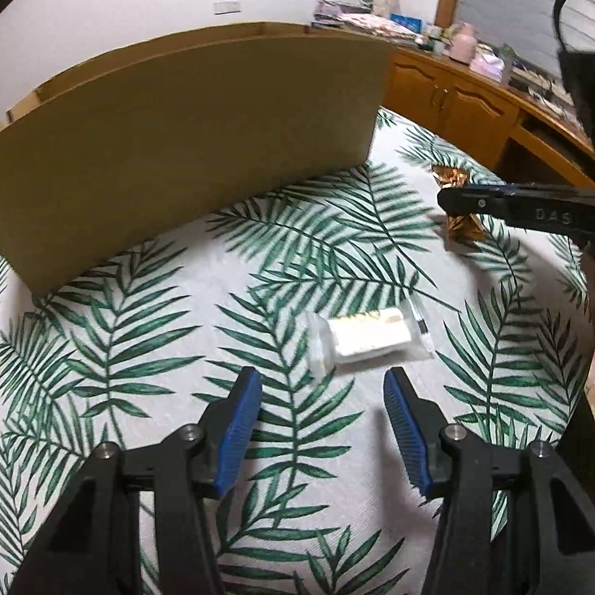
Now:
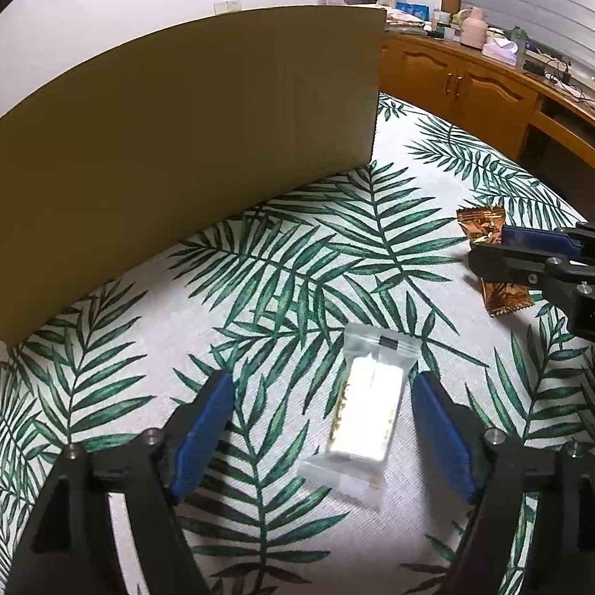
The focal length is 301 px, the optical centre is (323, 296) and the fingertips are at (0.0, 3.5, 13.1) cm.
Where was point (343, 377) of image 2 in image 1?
[353, 310]
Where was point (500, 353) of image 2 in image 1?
[470, 303]
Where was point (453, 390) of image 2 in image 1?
[434, 326]
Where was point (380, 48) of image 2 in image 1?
[383, 75]
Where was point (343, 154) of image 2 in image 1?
[347, 153]
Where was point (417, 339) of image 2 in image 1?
[406, 288]
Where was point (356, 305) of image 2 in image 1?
[360, 263]
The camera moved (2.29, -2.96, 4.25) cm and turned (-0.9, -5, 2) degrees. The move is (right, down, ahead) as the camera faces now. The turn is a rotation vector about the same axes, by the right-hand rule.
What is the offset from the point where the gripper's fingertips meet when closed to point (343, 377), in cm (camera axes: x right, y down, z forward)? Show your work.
Match in image 1: (353, 310)
Lens distortion: small
Without the rotation = (353, 310) rotated by (0.9, 5, -2) degrees = (380, 304)
Parallax in y = 304 - 377 = -73 px
Pixels from centre = 304 - 296 = 8 px
Depth = (focal length · move down - pixels from centre · move ahead) / parallax = (301 · (-2.96) - 8 · 4.25) / (-73) = (-890.96 - 34) / (-73) = -924.96 / (-73) = 12.7 cm
Right of the camera = (x - centre x) · depth / focal length = (343 - 323) · 12.7 / 301 = 0.8 cm
Down from the camera = (y - centre y) · depth / focal length = (377 - 296) · 12.7 / 301 = 3.4 cm
Offset = (right, down, depth) - fingertips = (0.8, 3.4, 12.7) - (0.0, 3.5, 13.1) = (0.8, -0.1, -0.4) cm
Would the fingertips close on that exact spot? yes
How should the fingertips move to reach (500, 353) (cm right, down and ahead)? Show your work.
Match in image 1: (470, 303)
Lens distortion: too large to triangulate
Estimated depth ≈ 12.8 cm
Right of the camera ≈ 8.7 cm
Down from the camera ≈ 2.8 cm
Offset = (right, down, depth) - fingertips = (8.7, 2.8, 12.8) - (0.0, 3.5, 13.1) = (8.7, -0.7, -0.3) cm
Would the fingertips close on that exact spot? no
